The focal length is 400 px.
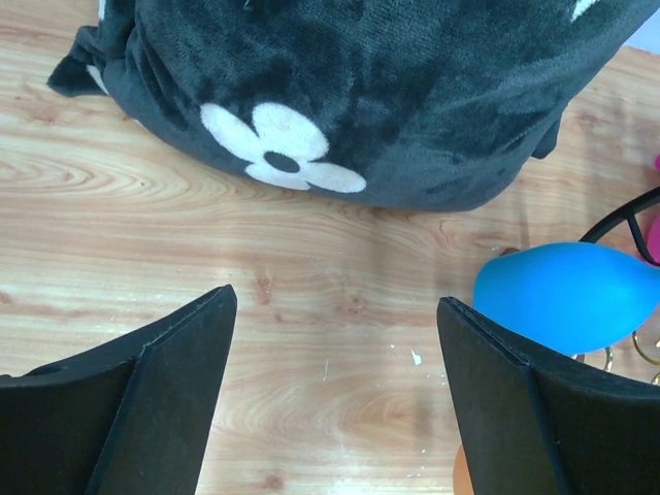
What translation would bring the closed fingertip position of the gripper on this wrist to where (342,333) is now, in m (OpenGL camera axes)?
(0.007, -0.062, -0.243)

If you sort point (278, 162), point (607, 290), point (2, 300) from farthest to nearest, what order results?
point (2, 300)
point (278, 162)
point (607, 290)

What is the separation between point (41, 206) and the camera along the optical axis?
34.9cm

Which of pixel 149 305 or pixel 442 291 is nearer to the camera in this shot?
pixel 149 305

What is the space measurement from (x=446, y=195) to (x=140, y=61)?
25.8 cm

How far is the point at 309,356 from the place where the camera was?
37.9cm

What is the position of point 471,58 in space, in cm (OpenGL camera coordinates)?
(6.9, 9.8, -20.3)

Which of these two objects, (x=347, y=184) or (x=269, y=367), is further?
(x=269, y=367)

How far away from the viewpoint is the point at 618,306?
228 millimetres

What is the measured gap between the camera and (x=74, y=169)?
1.191 feet

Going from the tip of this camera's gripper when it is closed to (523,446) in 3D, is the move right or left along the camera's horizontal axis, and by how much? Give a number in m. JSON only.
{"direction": "right", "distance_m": 0.038}

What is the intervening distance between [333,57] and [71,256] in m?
0.285

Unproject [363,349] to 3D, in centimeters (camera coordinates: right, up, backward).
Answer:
(2.7, -9.6, -39.4)

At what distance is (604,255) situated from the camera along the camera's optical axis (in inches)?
9.67

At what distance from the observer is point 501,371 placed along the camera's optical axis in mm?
91

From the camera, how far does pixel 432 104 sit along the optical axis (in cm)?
22.7

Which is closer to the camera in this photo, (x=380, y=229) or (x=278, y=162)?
(x=278, y=162)

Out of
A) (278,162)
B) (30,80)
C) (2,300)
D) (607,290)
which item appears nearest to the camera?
(607,290)

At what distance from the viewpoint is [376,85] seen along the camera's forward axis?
0.718 feet

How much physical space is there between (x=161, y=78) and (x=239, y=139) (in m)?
0.076

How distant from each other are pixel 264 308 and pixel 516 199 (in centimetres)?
32.6

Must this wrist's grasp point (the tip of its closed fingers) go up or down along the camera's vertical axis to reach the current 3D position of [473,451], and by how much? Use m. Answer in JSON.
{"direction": "down", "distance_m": 0.035}

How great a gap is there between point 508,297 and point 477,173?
95mm

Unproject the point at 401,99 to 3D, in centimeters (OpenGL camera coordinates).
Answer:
(3.6, 8.5, -22.4)

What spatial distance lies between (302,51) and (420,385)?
0.320 meters

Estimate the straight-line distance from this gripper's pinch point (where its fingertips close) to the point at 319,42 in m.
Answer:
0.141

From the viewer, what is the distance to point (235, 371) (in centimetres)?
35.9
